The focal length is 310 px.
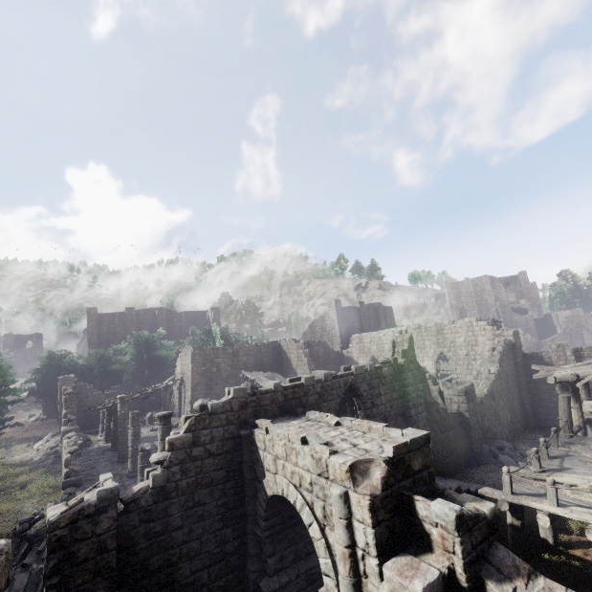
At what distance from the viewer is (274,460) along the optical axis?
850 cm

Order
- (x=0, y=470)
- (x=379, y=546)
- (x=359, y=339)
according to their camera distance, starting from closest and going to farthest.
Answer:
(x=379, y=546)
(x=0, y=470)
(x=359, y=339)

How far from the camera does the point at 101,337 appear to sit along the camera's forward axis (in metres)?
44.7

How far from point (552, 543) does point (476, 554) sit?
818 centimetres

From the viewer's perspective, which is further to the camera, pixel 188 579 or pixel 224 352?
pixel 224 352

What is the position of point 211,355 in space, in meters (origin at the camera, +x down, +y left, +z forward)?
(6.02, 8.34, 30.13)

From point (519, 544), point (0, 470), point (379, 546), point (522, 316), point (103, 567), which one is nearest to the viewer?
point (379, 546)

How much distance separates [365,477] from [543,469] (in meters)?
8.87

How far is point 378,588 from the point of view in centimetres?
521

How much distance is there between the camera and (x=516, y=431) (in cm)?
2275

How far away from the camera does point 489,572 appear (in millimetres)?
5167

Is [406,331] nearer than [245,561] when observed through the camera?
No

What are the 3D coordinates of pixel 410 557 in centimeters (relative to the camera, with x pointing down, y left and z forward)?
(469, -205, 546)

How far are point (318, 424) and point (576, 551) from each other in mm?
9536

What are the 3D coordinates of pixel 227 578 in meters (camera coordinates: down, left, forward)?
(8.39, 2.04, 8.98)

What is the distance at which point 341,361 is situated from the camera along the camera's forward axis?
3998cm

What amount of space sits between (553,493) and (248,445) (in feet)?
28.8

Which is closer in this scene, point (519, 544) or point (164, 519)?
point (164, 519)

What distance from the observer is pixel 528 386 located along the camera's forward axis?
24873 millimetres

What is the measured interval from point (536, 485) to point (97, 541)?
42.6 ft

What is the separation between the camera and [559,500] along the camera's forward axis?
900cm

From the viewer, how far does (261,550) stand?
359 inches

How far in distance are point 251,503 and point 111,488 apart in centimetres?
408
